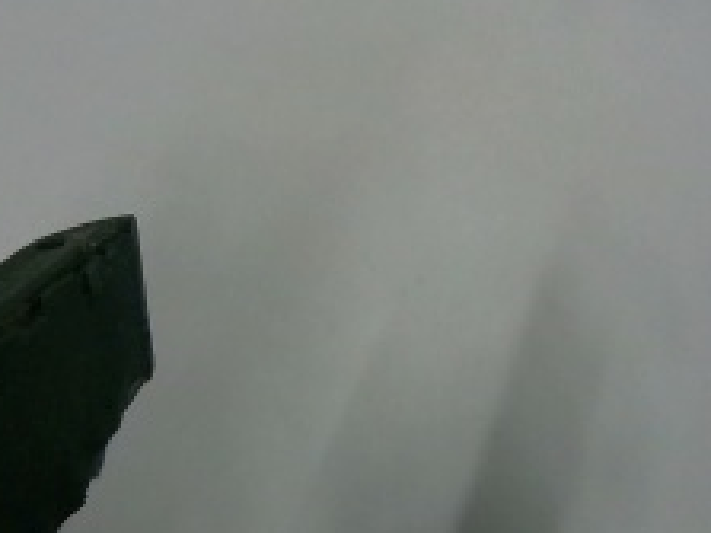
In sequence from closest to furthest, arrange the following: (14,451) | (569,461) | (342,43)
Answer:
(14,451), (569,461), (342,43)

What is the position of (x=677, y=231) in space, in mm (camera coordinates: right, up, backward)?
(85, 9, -175)

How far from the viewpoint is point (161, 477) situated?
0.146 m

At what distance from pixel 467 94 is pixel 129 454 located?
0.124 metres

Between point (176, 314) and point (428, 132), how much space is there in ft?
0.262

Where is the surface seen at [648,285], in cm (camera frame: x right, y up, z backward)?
(7.4, -0.5, -16.8)

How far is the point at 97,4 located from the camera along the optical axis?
20.2 cm

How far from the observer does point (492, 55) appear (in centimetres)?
19.9

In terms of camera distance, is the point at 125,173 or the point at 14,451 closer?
the point at 14,451

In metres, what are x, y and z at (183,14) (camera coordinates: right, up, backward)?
(-0.049, 0.073, -0.201)

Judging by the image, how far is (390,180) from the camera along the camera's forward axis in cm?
17.9

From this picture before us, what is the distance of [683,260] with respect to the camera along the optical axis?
171 millimetres

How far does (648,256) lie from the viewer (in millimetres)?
171

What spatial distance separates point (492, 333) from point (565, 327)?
18 millimetres

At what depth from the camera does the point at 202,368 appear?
0.512 ft

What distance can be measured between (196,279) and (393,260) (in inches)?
1.82

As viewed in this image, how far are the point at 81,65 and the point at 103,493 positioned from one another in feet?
0.368

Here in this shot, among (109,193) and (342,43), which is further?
(342,43)

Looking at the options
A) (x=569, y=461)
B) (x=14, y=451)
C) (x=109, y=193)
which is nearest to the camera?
(x=14, y=451)

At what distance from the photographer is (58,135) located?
0.595 feet

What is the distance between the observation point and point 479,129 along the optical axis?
0.187 metres

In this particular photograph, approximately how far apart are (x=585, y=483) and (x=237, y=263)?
9.2 centimetres
